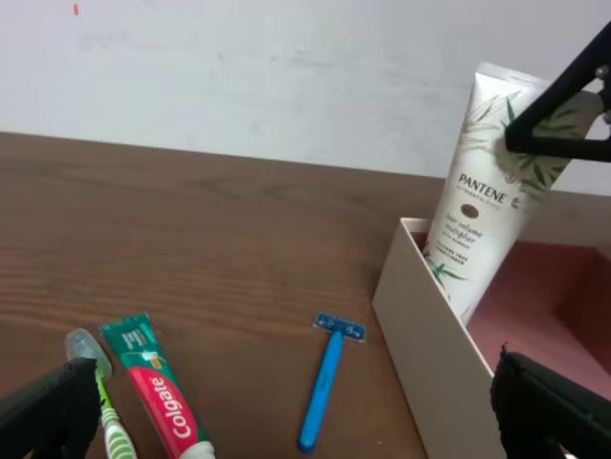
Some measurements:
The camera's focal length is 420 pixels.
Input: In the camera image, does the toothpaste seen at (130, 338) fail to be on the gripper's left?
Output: no
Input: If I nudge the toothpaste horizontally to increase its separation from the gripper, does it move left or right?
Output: left
